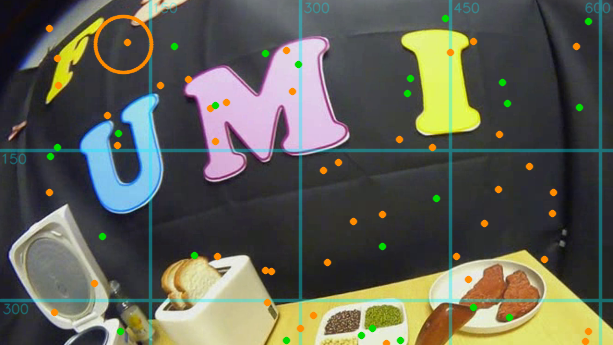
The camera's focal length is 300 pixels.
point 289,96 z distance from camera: 66.3 cm
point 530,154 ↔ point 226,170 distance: 75.5 cm
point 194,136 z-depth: 69.9 cm
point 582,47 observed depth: 45.7 cm
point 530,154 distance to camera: 59.5 cm
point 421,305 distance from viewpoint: 42.4 cm
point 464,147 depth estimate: 61.8 cm
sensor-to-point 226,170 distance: 69.5 cm
